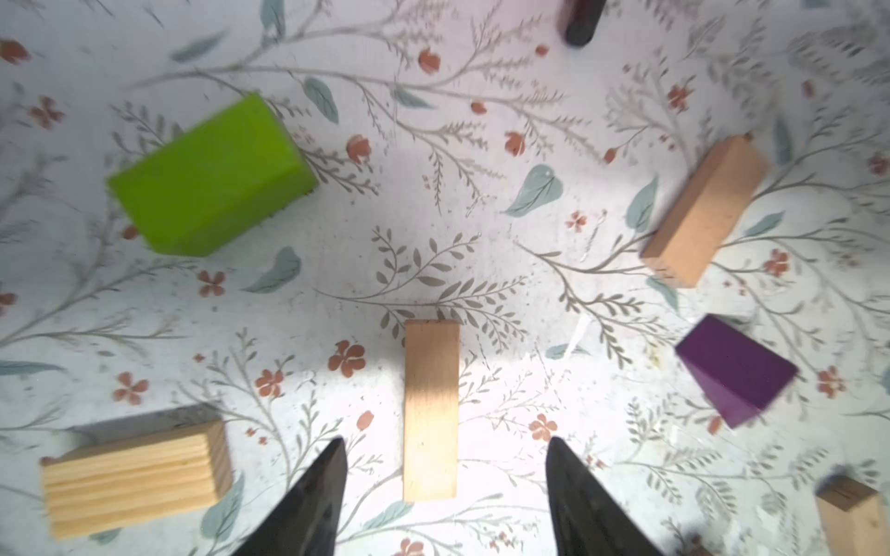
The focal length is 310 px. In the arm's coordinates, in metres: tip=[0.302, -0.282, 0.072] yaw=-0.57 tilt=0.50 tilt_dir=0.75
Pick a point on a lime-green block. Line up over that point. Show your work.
Lime-green block: pixel (230, 170)
Going straight down, the gripper lands at: (429, 401)
Gap right in the picture ≈ -0.075 m
Gap up in the picture ≈ 0.090 m
Picture right, in the arm's axes = (cos(yaw), sin(yaw)) = (cos(-0.57), sin(-0.57)) = (0.842, -0.540)
Picture up, in the arm's axes = (-sin(yaw), cos(yaw)) = (0.540, 0.842)
Move = gap right × picture right + gap up × picture up = -0.075 × (0.842, -0.540) + 0.090 × (0.540, 0.842) = (-0.015, 0.116) m
Goal = tip + move = (0.302, -0.282) + (-0.015, 0.116) = (0.287, -0.166) m
Length of the move = √((-0.015)² + 0.116²) = 0.117 m
Lined up already (within 0.02 m)? 0.117 ≥ 0.02, so no
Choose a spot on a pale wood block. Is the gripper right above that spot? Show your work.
Pale wood block: pixel (431, 337)
Going straight down, the gripper lands at: (429, 401)
Gap right in the picture ≈ 0.001 m
Gap up in the picture ≈ 0.028 m
Picture right, in the arm's axes = (cos(yaw), sin(yaw)) = (cos(-0.57), sin(-0.57)) = (0.842, -0.540)
Picture up, in the arm's axes = (-sin(yaw), cos(yaw)) = (0.540, 0.842)
Move = gap right × picture right + gap up × picture up = 0.001 × (0.842, -0.540) + 0.028 × (0.540, 0.842) = (0.016, 0.023) m
Goal = tip + move = (0.302, -0.282) + (0.016, 0.023) = (0.318, -0.259) m
Length of the move = √(0.016² + 0.023²) = 0.028 m
Lined up (within 0.02 m)? 0.028 ≥ 0.02, so no
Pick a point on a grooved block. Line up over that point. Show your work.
Grooved block: pixel (140, 479)
Going straight down, the gripper lands at: (429, 401)
Gap right in the picture ≈ -0.117 m
Gap up in the picture ≈ -0.024 m
Picture right, in the arm's axes = (cos(yaw), sin(yaw)) = (cos(-0.57), sin(-0.57)) = (0.842, -0.540)
Picture up, in the arm's axes = (-sin(yaw), cos(yaw)) = (0.540, 0.842)
Move = gap right × picture right + gap up × picture up = -0.117 × (0.842, -0.540) + (-0.024) × (0.540, 0.842) = (-0.111, 0.043) m
Goal = tip + move = (0.302, -0.282) + (-0.111, 0.043) = (0.191, -0.239) m
Length of the move = √((-0.111)² + 0.043²) = 0.119 m
Lined up already (within 0.02 m)? 0.119 ≥ 0.02, so no
